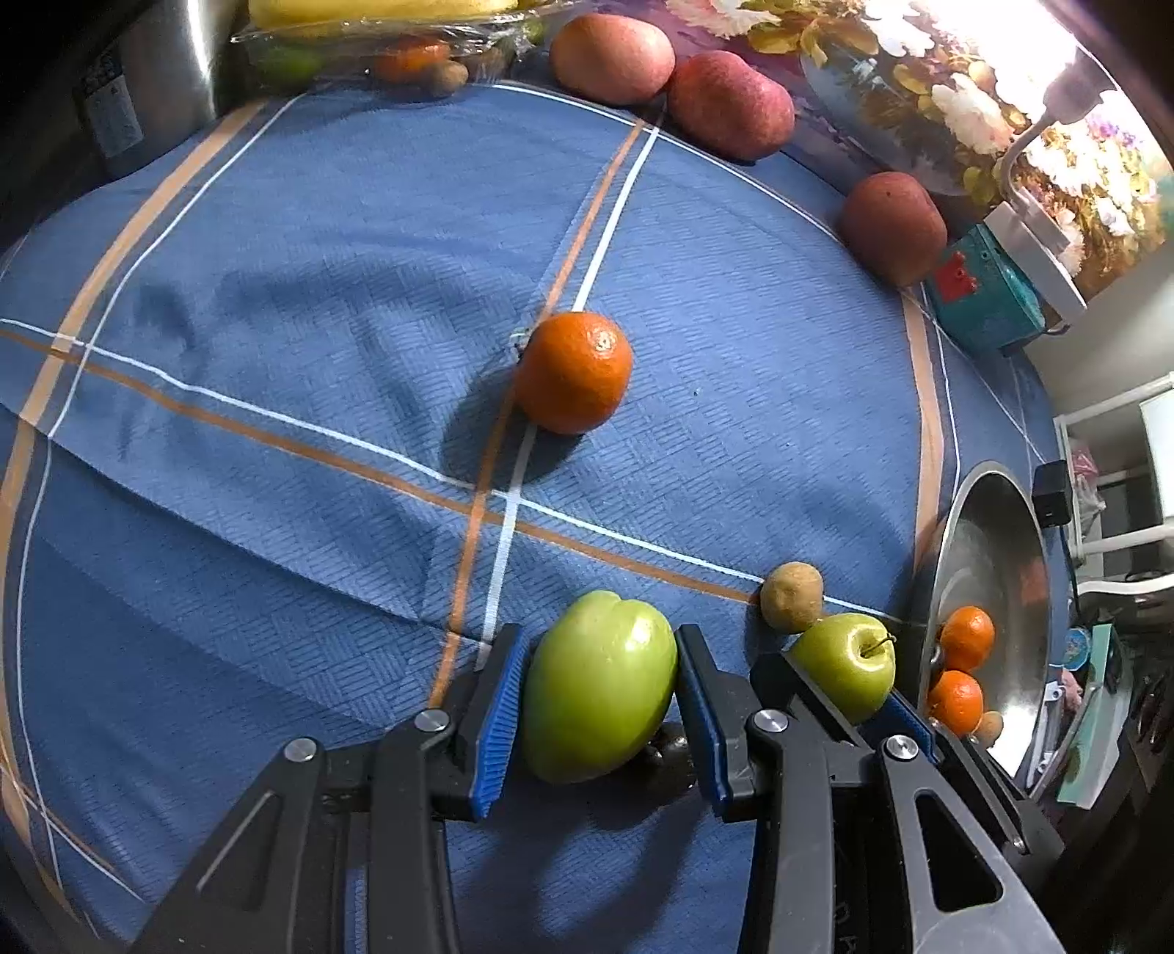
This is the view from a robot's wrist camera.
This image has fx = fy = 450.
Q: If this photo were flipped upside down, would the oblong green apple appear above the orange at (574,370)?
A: yes
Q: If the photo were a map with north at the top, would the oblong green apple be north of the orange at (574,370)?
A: no
